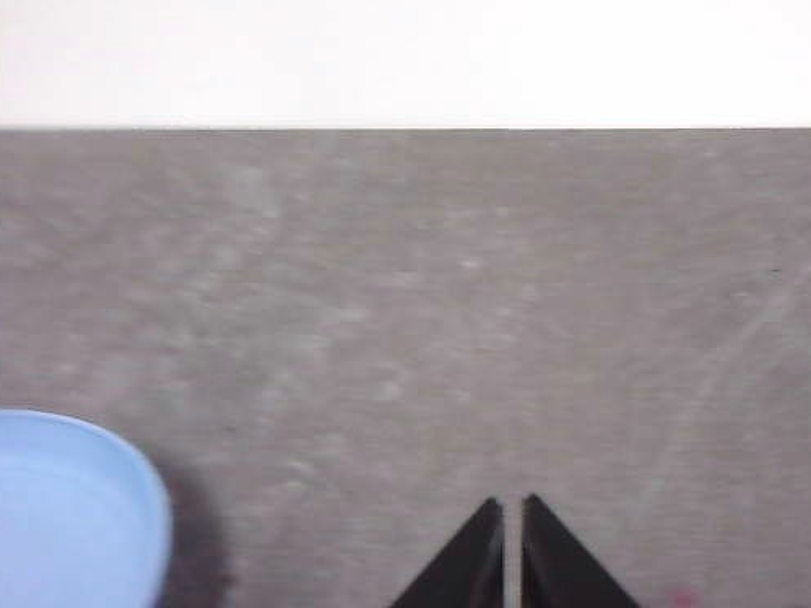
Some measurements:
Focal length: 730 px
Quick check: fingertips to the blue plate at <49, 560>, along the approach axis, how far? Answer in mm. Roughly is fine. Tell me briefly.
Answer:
The approach depth from the fingertips to the blue plate at <49, 560> is about 114mm.
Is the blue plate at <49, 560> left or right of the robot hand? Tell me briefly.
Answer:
To center on the blue plate at <49, 560>, the arm must translate left.
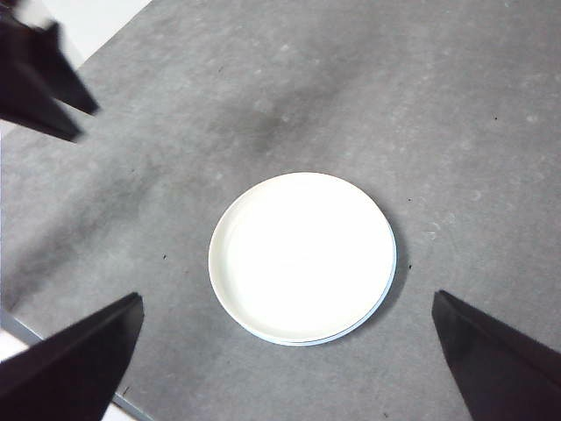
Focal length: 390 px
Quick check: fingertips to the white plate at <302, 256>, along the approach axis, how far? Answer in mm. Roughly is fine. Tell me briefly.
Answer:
The approach depth from the fingertips to the white plate at <302, 256> is about 298mm.
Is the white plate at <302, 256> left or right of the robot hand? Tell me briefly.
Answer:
To center on the white plate at <302, 256>, the arm must translate right.
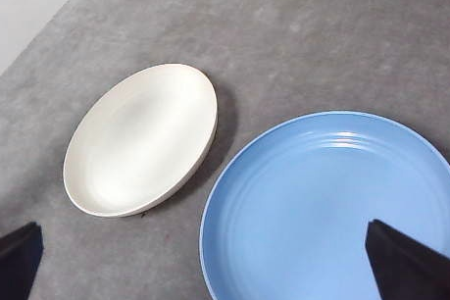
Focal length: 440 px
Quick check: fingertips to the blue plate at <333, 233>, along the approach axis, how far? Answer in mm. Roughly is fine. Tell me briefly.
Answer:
The approach depth from the fingertips to the blue plate at <333, 233> is about 184mm.
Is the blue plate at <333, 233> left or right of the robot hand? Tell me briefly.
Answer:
To center on the blue plate at <333, 233>, the arm must translate right.
